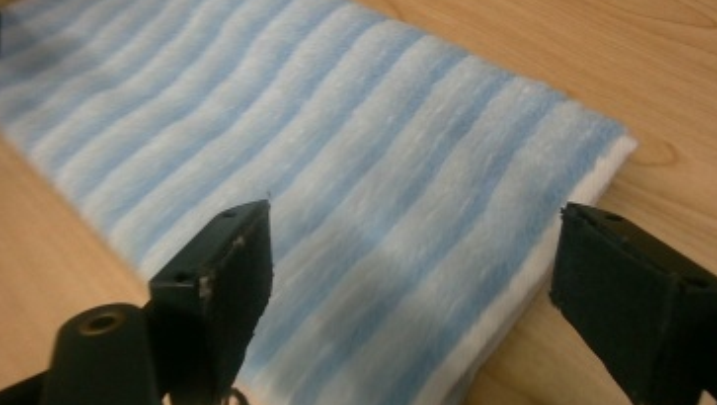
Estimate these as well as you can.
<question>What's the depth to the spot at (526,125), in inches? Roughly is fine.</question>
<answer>Approx. 6 in</answer>
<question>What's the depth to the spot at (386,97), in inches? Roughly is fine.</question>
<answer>Approx. 7 in</answer>
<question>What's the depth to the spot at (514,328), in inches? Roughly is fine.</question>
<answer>Approx. 5 in</answer>
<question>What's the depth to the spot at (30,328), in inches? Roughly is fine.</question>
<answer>Approx. 6 in</answer>
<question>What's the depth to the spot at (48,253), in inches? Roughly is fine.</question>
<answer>Approx. 7 in</answer>
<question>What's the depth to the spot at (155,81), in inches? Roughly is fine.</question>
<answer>Approx. 8 in</answer>
